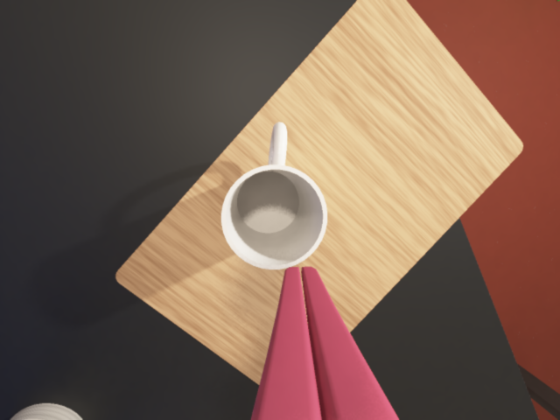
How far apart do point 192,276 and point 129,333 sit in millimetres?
99

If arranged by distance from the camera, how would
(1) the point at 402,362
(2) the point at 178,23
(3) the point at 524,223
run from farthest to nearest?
1. (3) the point at 524,223
2. (1) the point at 402,362
3. (2) the point at 178,23

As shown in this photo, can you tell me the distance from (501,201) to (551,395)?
81.5cm

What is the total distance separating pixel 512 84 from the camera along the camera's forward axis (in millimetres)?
1105

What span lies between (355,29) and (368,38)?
1.7 centimetres

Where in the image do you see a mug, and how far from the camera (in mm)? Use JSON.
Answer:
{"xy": [274, 212], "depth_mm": 275}

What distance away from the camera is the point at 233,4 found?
0.812 ft

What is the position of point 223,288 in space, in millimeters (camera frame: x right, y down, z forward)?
(-65, 90, 286)

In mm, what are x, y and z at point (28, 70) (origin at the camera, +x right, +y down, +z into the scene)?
(-240, -133, 239)

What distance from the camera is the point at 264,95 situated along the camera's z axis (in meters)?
0.262

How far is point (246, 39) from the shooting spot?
25.3 centimetres

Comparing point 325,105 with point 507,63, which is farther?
point 507,63

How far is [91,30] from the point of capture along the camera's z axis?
239 millimetres

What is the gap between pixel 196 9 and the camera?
24.5cm

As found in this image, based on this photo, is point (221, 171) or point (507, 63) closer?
point (221, 171)

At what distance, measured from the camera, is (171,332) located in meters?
0.289

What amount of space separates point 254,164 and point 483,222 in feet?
4.448

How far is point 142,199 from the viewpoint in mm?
265
